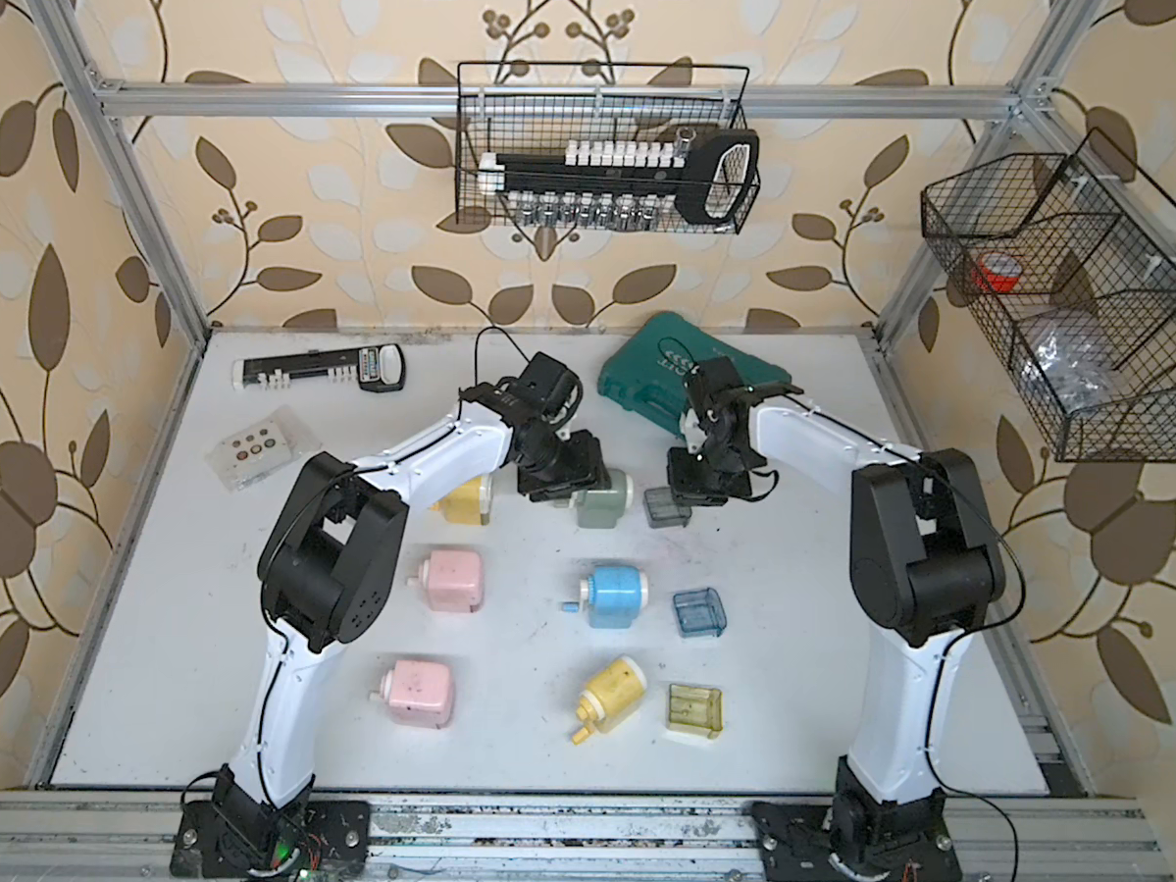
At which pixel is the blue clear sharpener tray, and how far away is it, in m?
(700, 613), 0.920 m
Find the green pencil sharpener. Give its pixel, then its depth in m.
(598, 509), 0.956 m
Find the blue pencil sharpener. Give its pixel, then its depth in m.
(610, 596), 0.850 m
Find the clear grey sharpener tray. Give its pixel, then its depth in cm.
(663, 514), 100.0 cm
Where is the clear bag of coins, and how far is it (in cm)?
(281, 438), 105.8 cm
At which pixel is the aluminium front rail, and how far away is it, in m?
(55, 846), 0.764 m
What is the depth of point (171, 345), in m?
1.186
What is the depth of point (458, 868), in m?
0.742
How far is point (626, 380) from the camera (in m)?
1.106
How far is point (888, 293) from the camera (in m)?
1.202
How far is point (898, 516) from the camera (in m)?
0.550
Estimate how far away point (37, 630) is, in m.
0.857
